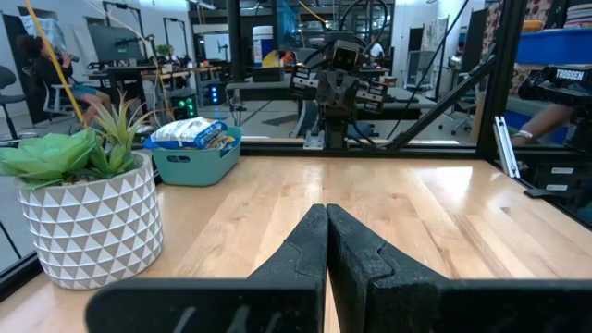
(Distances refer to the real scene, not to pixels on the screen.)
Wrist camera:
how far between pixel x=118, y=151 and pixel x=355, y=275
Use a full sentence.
The direct distance between pixel x=118, y=151 and pixel x=355, y=275 works out to 348 millimetres.

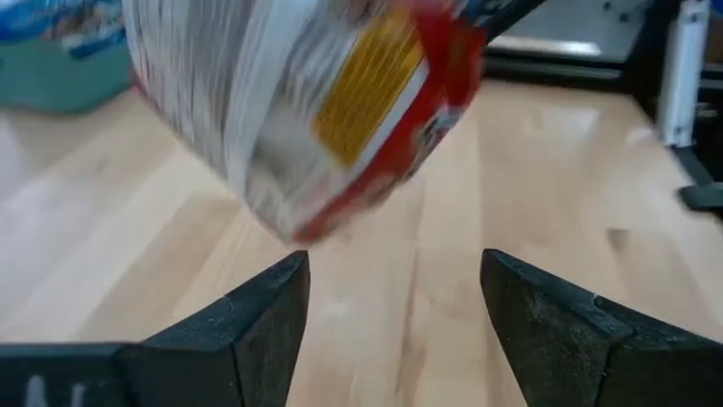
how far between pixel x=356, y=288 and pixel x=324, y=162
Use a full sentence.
The direct distance between pixel x=356, y=288 and pixel x=324, y=162 works out to 151 millimetres.

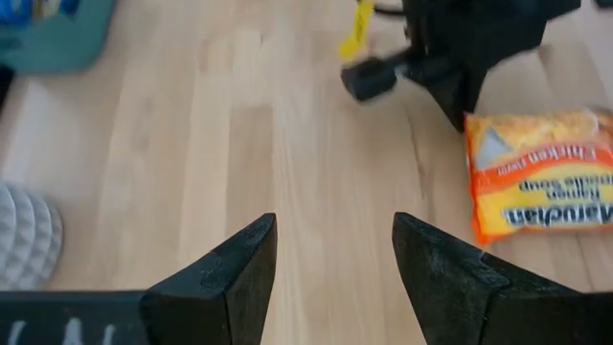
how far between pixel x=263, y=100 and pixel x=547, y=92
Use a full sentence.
The direct distance between pixel x=263, y=100 and pixel x=547, y=92 works out to 284 millimetres.

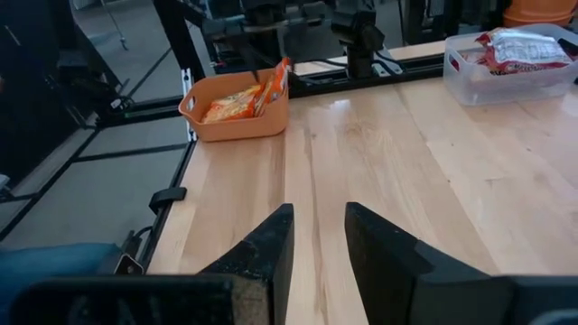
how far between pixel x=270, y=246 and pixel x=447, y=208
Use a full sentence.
The direct distance between pixel x=270, y=246 and pixel x=447, y=208 works out to 372 millimetres.

